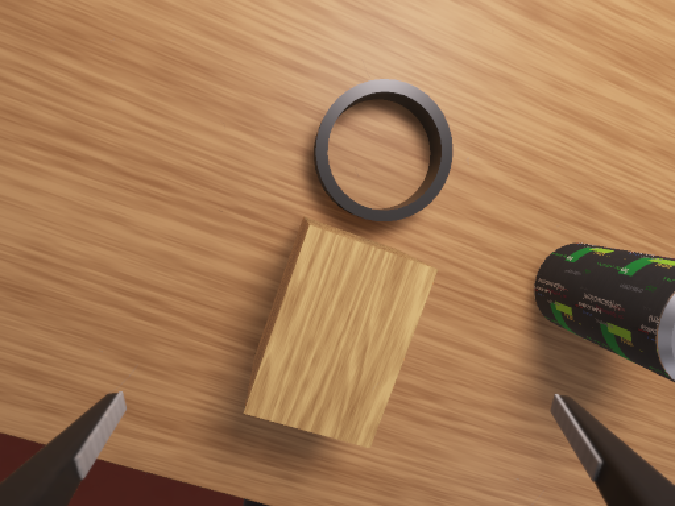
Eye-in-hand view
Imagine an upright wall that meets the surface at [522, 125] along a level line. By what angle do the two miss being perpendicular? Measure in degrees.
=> 0
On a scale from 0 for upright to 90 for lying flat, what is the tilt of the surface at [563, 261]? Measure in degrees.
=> 0
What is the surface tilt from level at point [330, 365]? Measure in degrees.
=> 0
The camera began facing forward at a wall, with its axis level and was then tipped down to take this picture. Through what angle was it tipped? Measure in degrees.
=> 80
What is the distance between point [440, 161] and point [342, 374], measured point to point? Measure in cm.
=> 15
